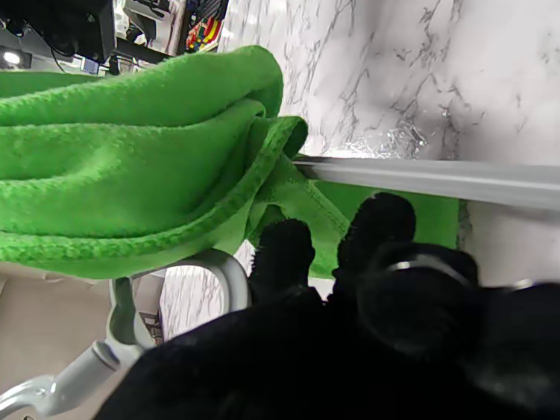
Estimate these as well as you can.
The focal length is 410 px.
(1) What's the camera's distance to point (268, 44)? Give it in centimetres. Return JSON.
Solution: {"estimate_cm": 55.0}
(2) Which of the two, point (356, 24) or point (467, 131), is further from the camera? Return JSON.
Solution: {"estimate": "point (356, 24)"}
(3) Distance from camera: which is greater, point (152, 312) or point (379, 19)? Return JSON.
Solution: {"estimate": "point (152, 312)"}
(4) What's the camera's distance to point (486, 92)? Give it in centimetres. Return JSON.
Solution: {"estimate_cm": 22.0}
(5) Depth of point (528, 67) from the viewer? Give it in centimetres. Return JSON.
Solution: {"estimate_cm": 20.1}
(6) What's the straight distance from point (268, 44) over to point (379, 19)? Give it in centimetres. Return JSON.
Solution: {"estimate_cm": 25.3}
